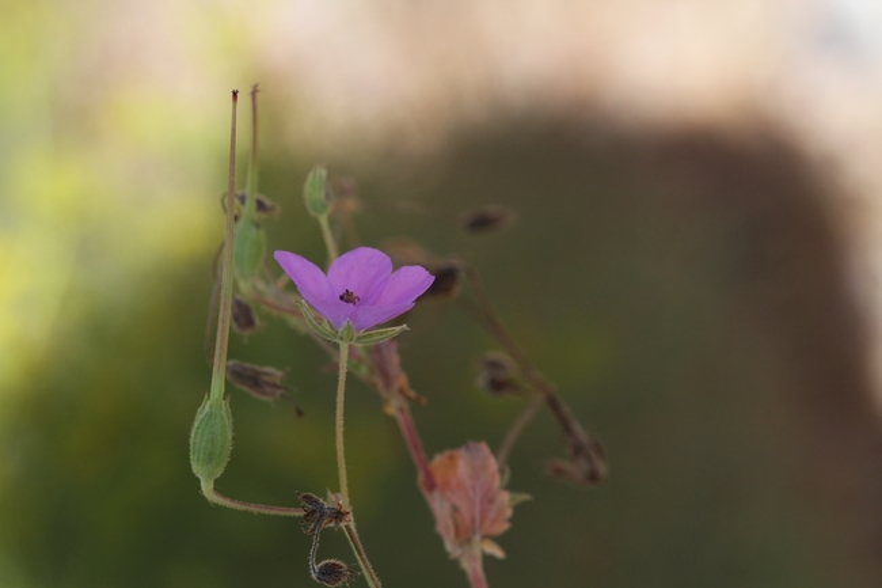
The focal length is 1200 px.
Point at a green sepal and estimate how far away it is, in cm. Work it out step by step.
Pixel: (211, 439)
Opposite edges: (205, 482), (216, 401)
Size in pixels = sqrt((216 - 205)**2 + (482 - 401)**2) = 82 px
True size ~ 1.1 cm
Depth = focal length * true size / size in pixels = 1200 * 1.1 / 82 = 16.1 cm
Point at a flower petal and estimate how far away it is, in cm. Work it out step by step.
Pixel: (314, 287)
Opposite edges: (281, 251), (345, 321)
Size in pixels = sqrt((345 - 281)**2 + (321 - 251)**2) = 95 px
True size ~ 1.2 cm
Depth = focal length * true size / size in pixels = 1200 * 1.2 / 95 = 15.2 cm
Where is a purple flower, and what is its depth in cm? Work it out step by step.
Pixel: (357, 287)
Opposite edges: (285, 272), (426, 289)
Size in pixels = sqrt((426 - 285)**2 + (289 - 272)**2) = 142 px
True size ~ 1.9 cm
Depth = focal length * true size / size in pixels = 1200 * 1.9 / 142 = 16.1 cm
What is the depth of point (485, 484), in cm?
17.7
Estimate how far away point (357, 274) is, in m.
0.162
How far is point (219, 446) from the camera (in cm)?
15.6
